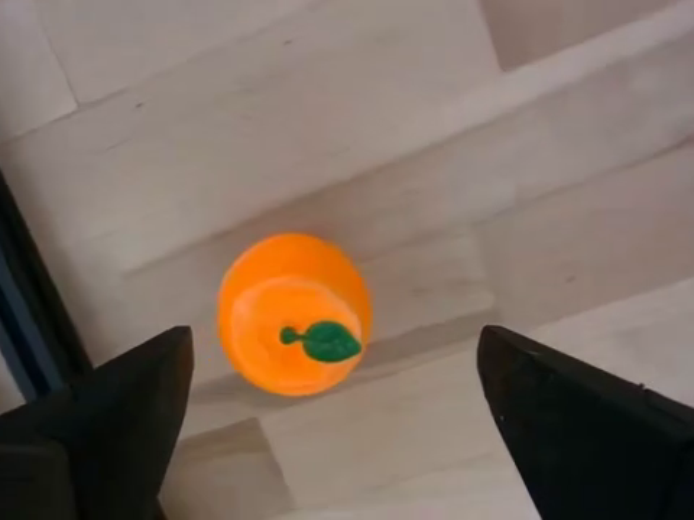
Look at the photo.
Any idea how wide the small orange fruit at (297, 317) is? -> 4cm
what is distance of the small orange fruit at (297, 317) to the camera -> 13cm
